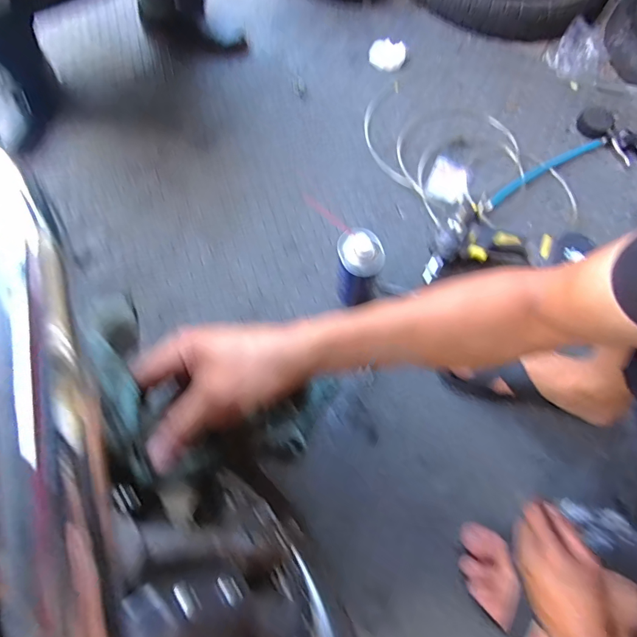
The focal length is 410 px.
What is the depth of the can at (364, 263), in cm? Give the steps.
Endpoints: (359, 229), (361, 304)
Physical size: about 12.0 cm
Size in pixels = sqrt((361 - 359)^2 + (304 - 229)^2) = 75 px
Depth = focal length * physical size / size in pixels = 410 * 12.0 / 75 = 65.6 cm
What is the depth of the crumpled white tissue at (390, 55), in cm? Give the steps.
Endpoints: (368, 55), (407, 55)
Physical size: about 9.5 cm
Size in pixels = 407 - 368 = 39 px
Depth = focal length * physical size / size in pixels = 410 * 9.5 / 39 = 99.9 cm
